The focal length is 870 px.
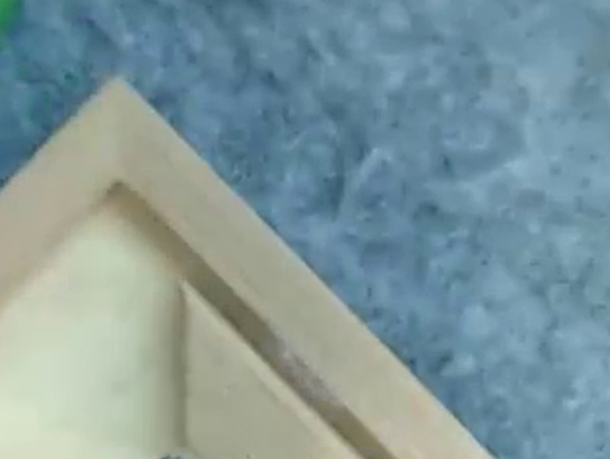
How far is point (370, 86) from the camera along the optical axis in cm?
12.7

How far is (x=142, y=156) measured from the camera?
11.7cm

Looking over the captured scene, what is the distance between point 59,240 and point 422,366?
5.5 centimetres

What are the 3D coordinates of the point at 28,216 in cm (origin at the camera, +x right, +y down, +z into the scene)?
(-3.7, -0.2, 11.6)

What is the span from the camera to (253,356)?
12.4cm

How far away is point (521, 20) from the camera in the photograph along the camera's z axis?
0.13 metres

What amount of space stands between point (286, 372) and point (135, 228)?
30 mm

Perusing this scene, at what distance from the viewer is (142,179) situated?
11.7cm

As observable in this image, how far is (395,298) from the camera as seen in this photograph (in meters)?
0.13

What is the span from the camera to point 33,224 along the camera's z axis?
0.382 feet

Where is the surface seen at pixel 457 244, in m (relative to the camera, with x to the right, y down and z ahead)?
(0.022, 0.002, 0.129)

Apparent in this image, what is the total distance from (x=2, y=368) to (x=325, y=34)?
6.6 cm

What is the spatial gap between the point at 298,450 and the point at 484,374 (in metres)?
0.03

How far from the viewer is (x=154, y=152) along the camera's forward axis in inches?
4.62

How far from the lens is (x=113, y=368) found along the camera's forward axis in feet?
0.40

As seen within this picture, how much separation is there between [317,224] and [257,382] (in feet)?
0.08

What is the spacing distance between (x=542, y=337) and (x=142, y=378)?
0.06 meters

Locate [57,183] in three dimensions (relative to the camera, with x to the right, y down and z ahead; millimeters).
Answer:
(-33, -6, 116)
